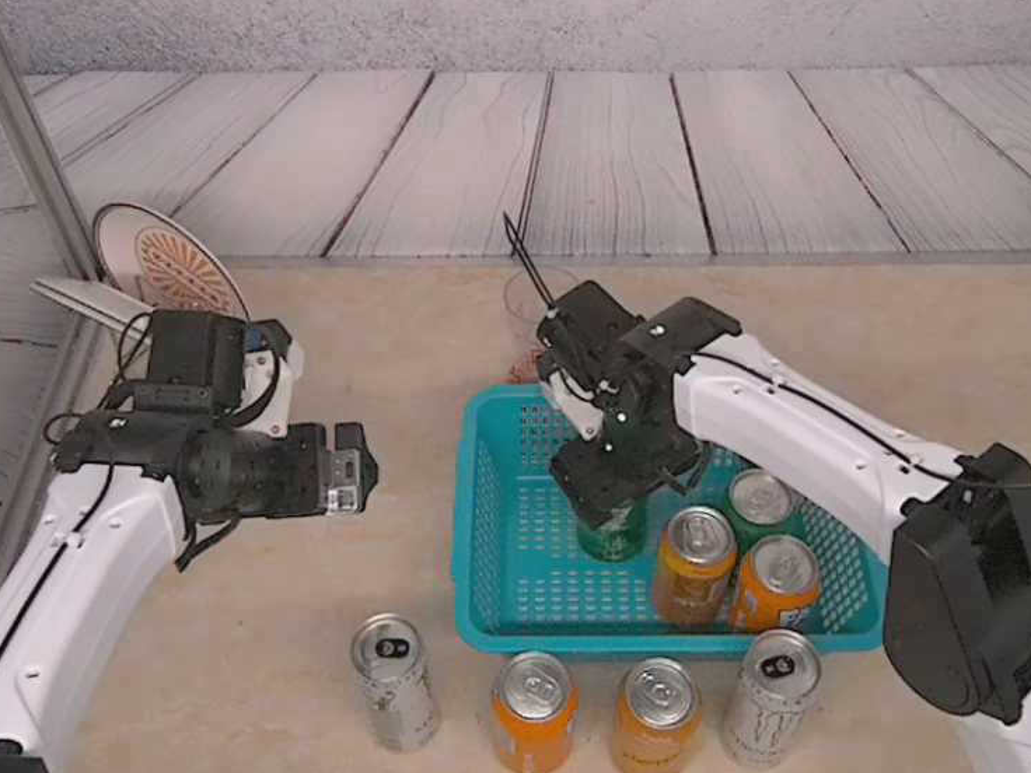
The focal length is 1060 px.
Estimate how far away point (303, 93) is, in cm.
109.6
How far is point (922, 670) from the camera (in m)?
0.580
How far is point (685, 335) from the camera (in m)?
0.693
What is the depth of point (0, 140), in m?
1.094
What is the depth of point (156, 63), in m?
1.070
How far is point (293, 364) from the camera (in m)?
0.805
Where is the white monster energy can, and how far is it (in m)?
(773, 692), 0.762 m
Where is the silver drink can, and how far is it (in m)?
(388, 650), 0.778 m
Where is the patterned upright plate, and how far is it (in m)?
(142, 254), 1.059 m
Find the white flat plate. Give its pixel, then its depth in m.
(91, 304), 0.920 m
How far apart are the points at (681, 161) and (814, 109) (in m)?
0.149
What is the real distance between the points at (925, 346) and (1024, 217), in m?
0.213
